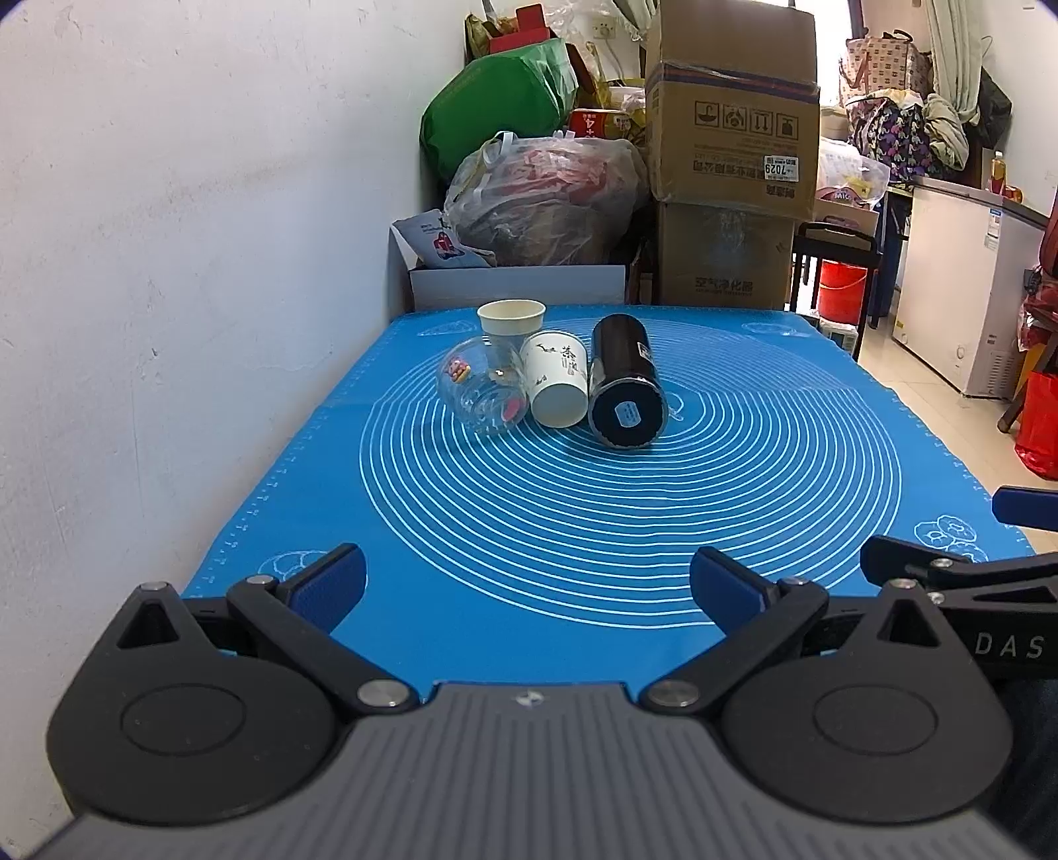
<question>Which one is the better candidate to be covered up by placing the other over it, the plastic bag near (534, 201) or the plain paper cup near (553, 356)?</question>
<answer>The plain paper cup</answer>
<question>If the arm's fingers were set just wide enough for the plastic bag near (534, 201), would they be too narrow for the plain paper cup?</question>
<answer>No</answer>
